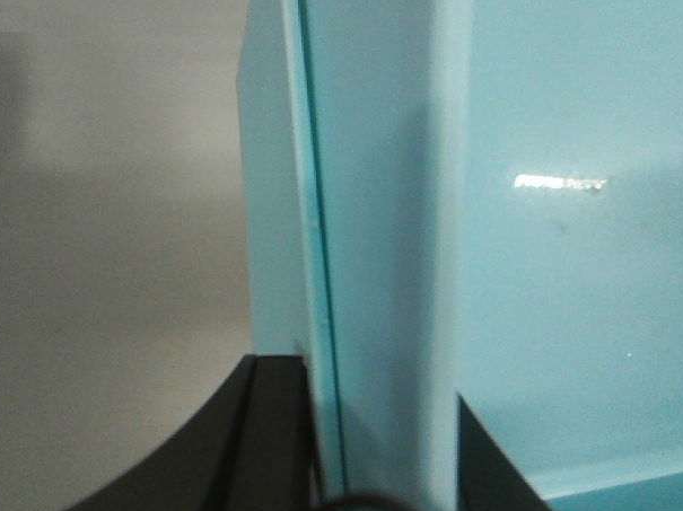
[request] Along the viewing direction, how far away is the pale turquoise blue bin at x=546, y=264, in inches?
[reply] 6.8 inches
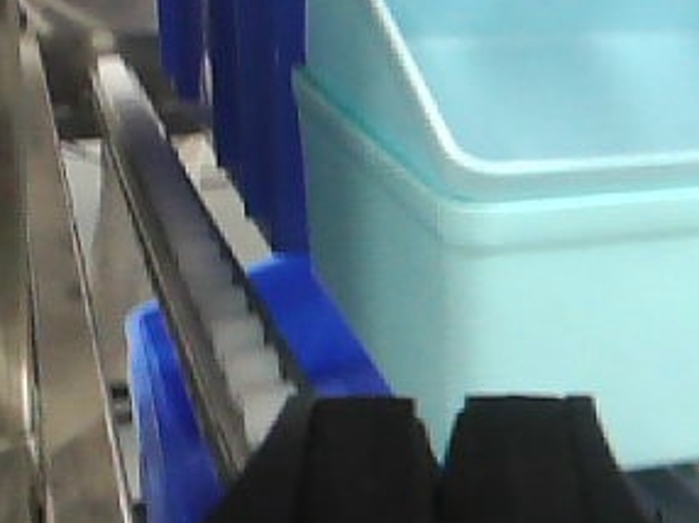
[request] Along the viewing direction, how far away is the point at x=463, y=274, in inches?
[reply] 14.6 inches
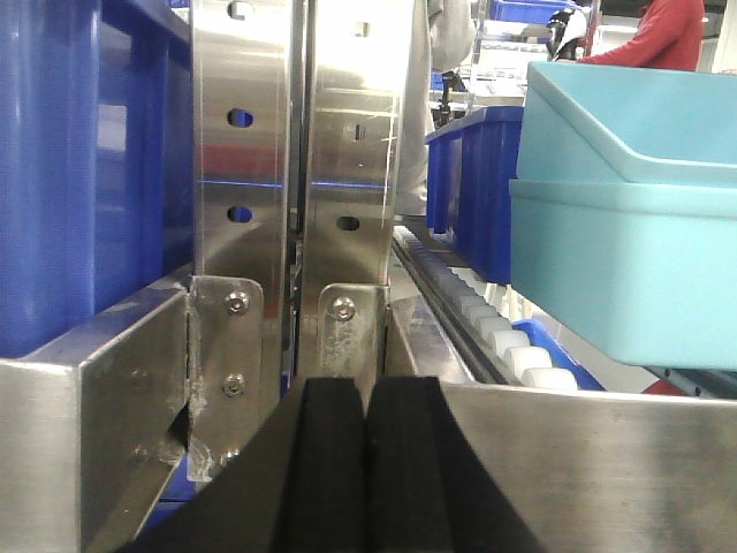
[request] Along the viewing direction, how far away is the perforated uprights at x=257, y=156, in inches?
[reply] 10.7 inches
